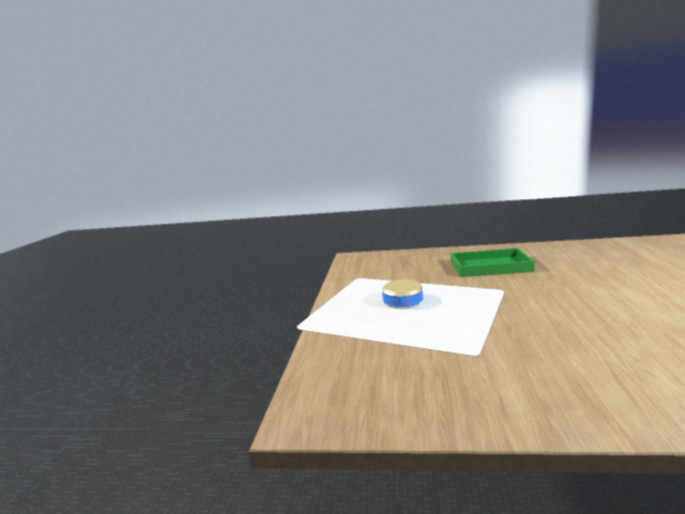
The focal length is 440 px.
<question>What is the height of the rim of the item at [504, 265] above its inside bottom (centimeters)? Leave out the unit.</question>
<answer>2</answer>
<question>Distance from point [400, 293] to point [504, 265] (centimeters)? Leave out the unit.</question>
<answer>30</answer>
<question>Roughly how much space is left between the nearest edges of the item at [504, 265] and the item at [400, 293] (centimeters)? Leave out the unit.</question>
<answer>15</answer>
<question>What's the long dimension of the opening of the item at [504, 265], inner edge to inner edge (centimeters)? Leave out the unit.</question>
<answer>16</answer>
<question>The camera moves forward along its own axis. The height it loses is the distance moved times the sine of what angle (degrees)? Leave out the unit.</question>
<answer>17</answer>
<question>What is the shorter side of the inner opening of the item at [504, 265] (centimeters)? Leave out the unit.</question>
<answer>11</answer>
